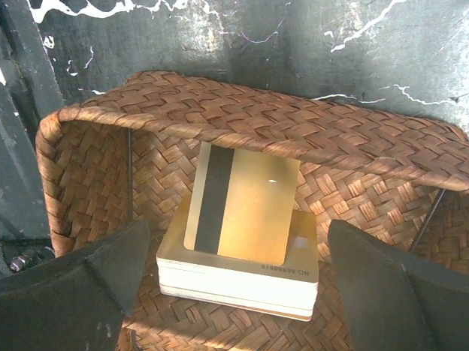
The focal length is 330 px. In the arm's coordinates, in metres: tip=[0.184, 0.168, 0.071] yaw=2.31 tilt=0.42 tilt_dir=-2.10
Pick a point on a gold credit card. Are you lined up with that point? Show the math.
Gold credit card: pixel (244, 190)
Spot straight below the gripper: (232, 196)
Offset right in the picture ≈ 0.006 m
Offset up in the picture ≈ 0.002 m
Picture right, in the arm's axes = (cos(yaw), sin(yaw)) = (cos(2.31), sin(2.31)) = (-0.674, 0.739)
Picture up, in the arm's axes = (-sin(yaw), cos(yaw)) = (-0.739, -0.674)
Move = offset right × picture right + offset up × picture up = 0.006 × (-0.674, 0.739) + 0.002 × (-0.739, -0.674) = (-0.006, 0.003) m
Target = tip + move = (0.184, 0.168) + (-0.006, 0.003) = (0.178, 0.171) m
Length of the move = √((-0.006)² + 0.003²) = 0.007 m
Lined up (within 0.02 m)? 0.007 < 0.02, so yes
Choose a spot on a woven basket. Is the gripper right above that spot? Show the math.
Woven basket: pixel (118, 142)
Spot straight below the gripper: (232, 196)
Offset right in the picture ≈ -0.069 m
Offset up in the picture ≈ 0.019 m
Picture right, in the arm's axes = (cos(yaw), sin(yaw)) = (cos(2.31), sin(2.31)) = (-0.674, 0.739)
Picture up, in the arm's axes = (-sin(yaw), cos(yaw)) = (-0.739, -0.674)
Move = offset right × picture right + offset up × picture up = -0.069 × (-0.674, 0.739) + 0.019 × (-0.739, -0.674) = (0.032, -0.064) m
Target = tip + move = (0.184, 0.168) + (0.032, -0.064) = (0.216, 0.104) m
Length of the move = √(0.032² + (-0.064)²) = 0.072 m
Lined up (within 0.02 m)? 0.072 ≥ 0.02, so no
